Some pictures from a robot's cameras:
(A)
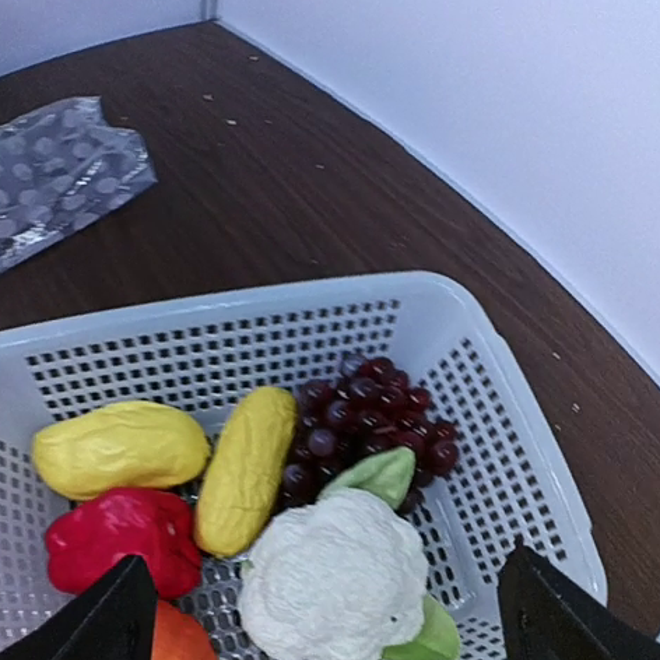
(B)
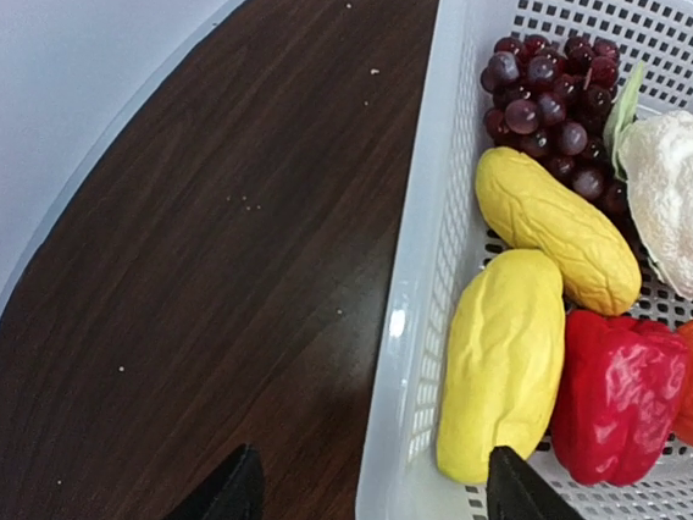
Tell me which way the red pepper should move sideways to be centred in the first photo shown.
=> right
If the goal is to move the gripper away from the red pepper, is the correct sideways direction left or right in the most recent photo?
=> left
